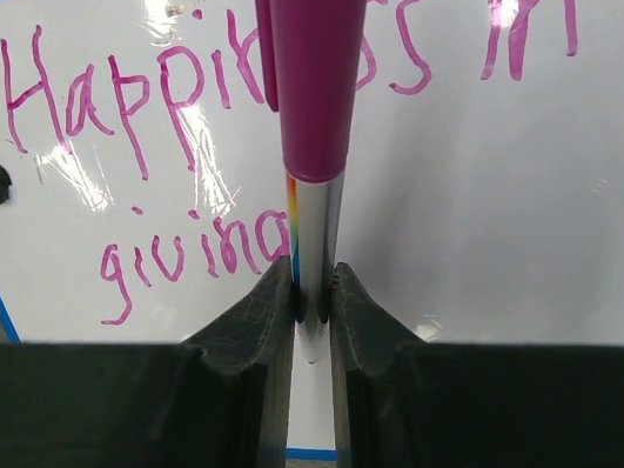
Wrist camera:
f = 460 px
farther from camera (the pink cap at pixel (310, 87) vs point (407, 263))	point (407, 263)
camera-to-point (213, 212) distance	170 millimetres
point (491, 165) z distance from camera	140 millimetres
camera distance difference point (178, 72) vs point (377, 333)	64 millimetres
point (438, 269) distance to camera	158 millimetres
